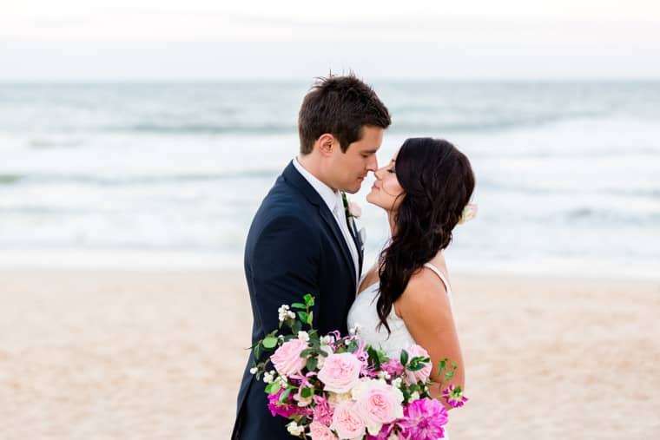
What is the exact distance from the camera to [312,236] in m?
3.09

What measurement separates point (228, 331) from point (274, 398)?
694 cm

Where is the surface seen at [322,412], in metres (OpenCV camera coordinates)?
(-0.02, 0.64, 2.72)

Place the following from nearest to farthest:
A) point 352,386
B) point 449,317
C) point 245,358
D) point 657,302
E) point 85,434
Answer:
point 352,386
point 449,317
point 85,434
point 245,358
point 657,302

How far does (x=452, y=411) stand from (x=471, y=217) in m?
4.24

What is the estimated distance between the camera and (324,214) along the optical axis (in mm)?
3285

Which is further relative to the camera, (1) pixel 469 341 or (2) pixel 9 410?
(1) pixel 469 341

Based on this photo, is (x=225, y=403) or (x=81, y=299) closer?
(x=225, y=403)

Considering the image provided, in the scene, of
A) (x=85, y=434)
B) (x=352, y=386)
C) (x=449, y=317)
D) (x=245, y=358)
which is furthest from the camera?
(x=245, y=358)

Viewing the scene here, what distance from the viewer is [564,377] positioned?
8203mm

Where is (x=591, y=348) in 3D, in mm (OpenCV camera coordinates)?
(2846, 1397, 8984)

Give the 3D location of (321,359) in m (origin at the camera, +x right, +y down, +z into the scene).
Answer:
(-0.03, 0.46, 2.70)

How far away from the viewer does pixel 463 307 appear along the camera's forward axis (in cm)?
1031

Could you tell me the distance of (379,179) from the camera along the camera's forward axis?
3559 mm

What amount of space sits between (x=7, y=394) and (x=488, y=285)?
637 centimetres

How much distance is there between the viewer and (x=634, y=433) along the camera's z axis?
22.3 ft

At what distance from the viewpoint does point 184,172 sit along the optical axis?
2459 cm

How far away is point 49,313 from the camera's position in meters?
10.2

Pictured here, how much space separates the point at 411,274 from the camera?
10.8 ft

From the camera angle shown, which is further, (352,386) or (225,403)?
(225,403)

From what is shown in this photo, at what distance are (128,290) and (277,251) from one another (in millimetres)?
8536

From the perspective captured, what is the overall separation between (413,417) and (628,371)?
633cm

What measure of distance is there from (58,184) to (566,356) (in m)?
17.3
